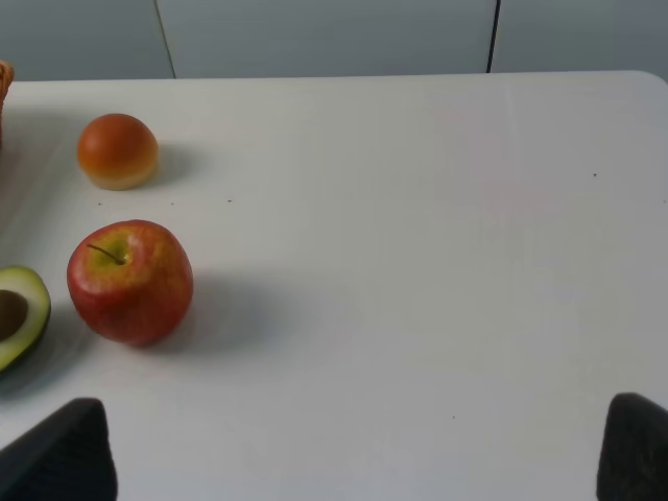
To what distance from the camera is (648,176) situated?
0.529 m

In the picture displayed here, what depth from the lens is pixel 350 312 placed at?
44.6 centimetres

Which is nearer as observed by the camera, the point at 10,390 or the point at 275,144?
the point at 10,390

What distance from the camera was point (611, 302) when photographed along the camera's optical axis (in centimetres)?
44.7

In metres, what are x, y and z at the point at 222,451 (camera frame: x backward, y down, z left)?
(-0.386, 0.121, 0.069)

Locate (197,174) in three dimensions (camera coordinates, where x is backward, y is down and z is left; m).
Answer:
(-0.542, -0.065, 0.118)

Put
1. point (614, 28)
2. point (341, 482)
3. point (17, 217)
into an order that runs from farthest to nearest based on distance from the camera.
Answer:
point (614, 28) > point (17, 217) > point (341, 482)

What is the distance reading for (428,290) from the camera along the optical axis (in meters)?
0.457

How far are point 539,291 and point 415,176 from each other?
14.4 cm

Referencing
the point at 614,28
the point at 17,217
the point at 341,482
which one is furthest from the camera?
the point at 614,28

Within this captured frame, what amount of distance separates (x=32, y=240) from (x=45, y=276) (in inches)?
1.54

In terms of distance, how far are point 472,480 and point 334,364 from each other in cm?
11.0

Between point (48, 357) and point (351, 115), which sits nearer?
point (48, 357)

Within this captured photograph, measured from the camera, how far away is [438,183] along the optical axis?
52.8 centimetres

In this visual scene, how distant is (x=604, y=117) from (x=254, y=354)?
1.262 ft

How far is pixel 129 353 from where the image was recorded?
430 mm

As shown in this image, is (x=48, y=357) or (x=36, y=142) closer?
(x=48, y=357)

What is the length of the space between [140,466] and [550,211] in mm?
349

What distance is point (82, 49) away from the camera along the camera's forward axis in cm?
79.4

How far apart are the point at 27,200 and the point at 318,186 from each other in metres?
0.239

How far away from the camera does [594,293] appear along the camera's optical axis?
1.483ft

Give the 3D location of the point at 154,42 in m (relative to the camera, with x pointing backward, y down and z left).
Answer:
(-0.775, -0.253, 0.219)

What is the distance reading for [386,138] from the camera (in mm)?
566
